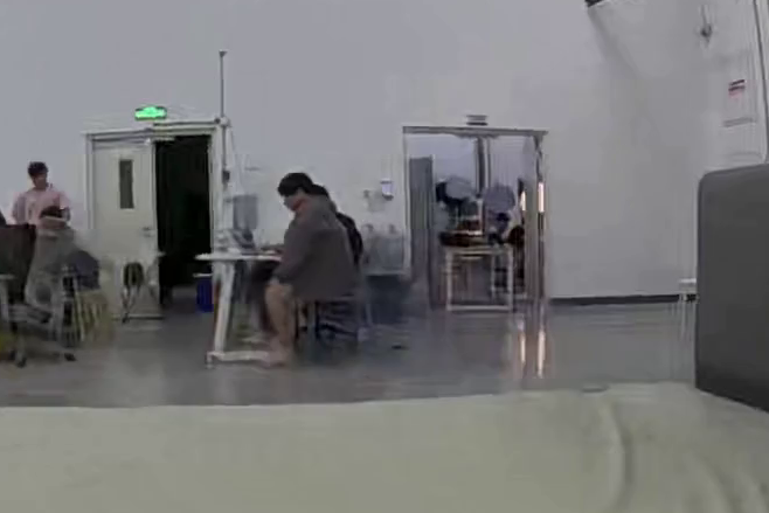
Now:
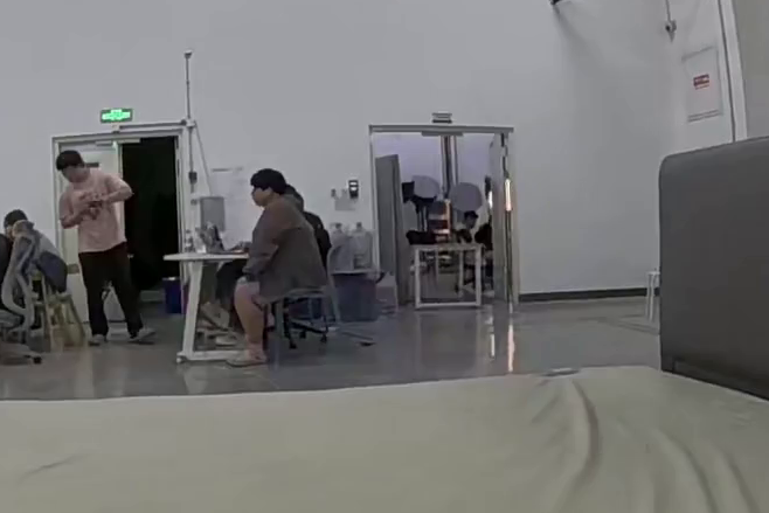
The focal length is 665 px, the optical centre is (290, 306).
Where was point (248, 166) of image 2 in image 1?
[279, 168]
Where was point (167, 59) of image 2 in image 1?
[202, 57]
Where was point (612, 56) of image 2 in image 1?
[648, 60]
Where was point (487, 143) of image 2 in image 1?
[521, 145]
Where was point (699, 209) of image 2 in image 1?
[736, 230]
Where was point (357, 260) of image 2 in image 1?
[389, 262]
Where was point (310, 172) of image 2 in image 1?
[340, 172]
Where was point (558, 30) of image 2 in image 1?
[593, 34]
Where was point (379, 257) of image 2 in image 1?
[411, 259]
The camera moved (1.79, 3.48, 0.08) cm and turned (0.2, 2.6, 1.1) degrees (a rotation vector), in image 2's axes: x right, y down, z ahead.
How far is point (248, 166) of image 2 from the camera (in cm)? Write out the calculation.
In image 1: (279, 168)
Lens distortion: small
With the camera's turn undone = (279, 168) rotated by (-0.2, -2.6, -1.1) degrees = (246, 171)
Shift in y = 171 - 166 = 5 px, too small to triangulate
Depth by eye ≈ 716.5 cm
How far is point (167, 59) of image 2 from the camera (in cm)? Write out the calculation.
In image 1: (202, 57)
Lens distortion: too large to triangulate
Depth by eye ≈ 697.6 cm
